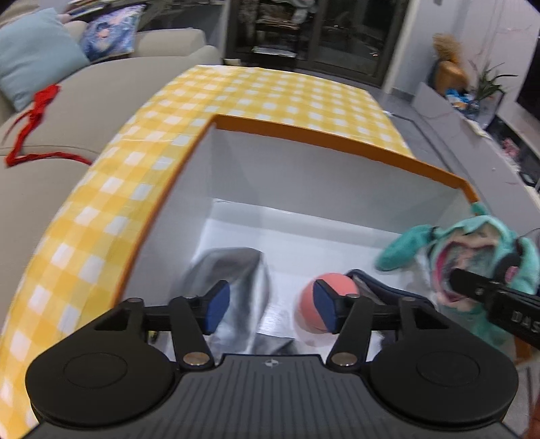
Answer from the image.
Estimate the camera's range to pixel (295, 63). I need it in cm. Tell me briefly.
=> The camera is 197.1 centimeters from pixel (295, 63).
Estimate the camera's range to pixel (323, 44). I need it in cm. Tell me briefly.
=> The camera is 203.4 centimeters from pixel (323, 44).
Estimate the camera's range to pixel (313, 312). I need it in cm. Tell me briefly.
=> The camera is 19.9 centimeters from pixel (313, 312).
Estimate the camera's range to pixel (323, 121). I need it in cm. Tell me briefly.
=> The camera is 49.6 centimeters from pixel (323, 121).
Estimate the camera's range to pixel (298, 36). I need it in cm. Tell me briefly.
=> The camera is 182.9 centimeters from pixel (298, 36).
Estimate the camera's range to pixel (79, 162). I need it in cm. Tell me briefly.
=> The camera is 36.0 centimeters from pixel (79, 162).
